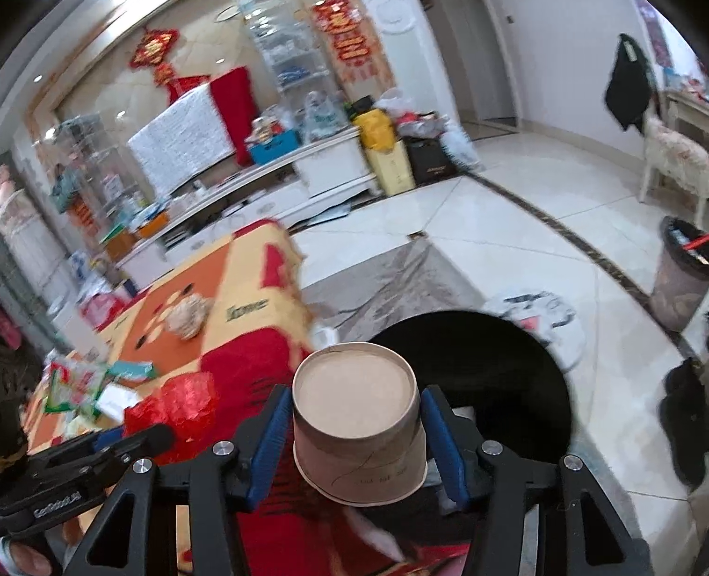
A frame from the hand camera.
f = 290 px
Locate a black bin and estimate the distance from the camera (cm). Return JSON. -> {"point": [527, 385], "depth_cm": 22.5}
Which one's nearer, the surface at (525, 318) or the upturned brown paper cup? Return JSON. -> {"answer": "upturned brown paper cup"}
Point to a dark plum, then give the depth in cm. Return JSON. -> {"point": null, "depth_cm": null}
